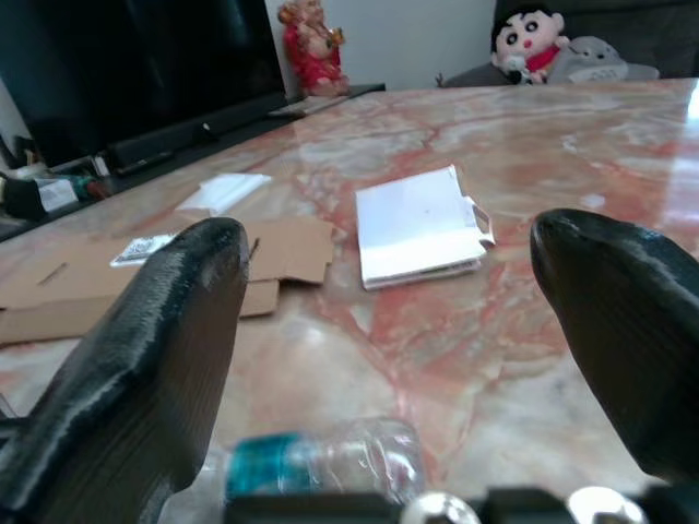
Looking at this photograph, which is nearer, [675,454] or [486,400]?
[675,454]

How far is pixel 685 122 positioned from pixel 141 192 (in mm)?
706

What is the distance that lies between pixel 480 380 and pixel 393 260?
0.121 meters

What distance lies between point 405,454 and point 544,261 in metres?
0.137

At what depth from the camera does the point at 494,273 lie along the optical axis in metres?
0.308

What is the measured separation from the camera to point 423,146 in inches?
23.33

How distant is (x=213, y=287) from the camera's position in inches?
3.04

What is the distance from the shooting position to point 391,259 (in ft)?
1.079

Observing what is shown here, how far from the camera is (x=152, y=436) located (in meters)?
0.062

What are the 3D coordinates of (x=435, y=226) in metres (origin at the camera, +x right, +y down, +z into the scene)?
(0.070, -0.021, 0.346)

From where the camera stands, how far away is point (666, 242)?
0.235ft

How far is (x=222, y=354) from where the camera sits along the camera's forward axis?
0.274ft

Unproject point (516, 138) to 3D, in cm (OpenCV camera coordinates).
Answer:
(21.7, -14.7, 56.1)

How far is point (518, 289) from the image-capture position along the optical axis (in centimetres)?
28.8

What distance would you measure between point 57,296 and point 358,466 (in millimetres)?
303

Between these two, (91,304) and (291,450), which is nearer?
(291,450)

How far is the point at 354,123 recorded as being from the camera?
0.777m

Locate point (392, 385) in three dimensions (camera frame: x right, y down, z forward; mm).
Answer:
(25, 71, 235)

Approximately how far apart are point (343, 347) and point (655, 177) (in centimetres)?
33.5

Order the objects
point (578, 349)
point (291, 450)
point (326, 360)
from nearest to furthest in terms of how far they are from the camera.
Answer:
point (578, 349) < point (291, 450) < point (326, 360)

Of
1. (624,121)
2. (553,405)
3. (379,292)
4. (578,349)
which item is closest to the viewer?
(578,349)

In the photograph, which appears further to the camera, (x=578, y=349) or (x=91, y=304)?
(x=91, y=304)

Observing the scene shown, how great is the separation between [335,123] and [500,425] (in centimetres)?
68.3
